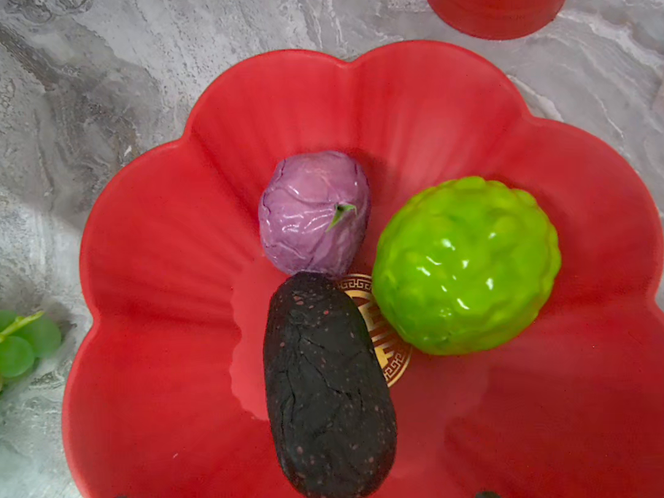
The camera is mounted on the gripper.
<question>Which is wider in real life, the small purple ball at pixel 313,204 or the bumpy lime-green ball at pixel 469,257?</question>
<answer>the bumpy lime-green ball</answer>
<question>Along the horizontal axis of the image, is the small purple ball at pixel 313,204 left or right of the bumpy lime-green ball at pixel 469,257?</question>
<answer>left</answer>
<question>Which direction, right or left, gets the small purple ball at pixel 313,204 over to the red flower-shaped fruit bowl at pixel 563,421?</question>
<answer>right</answer>
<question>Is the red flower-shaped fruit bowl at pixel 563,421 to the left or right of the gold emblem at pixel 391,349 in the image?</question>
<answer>right</answer>
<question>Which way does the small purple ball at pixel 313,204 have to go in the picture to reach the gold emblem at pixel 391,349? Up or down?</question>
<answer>down</answer>
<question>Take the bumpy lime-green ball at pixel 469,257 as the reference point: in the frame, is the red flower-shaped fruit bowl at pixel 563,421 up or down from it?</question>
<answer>down</answer>
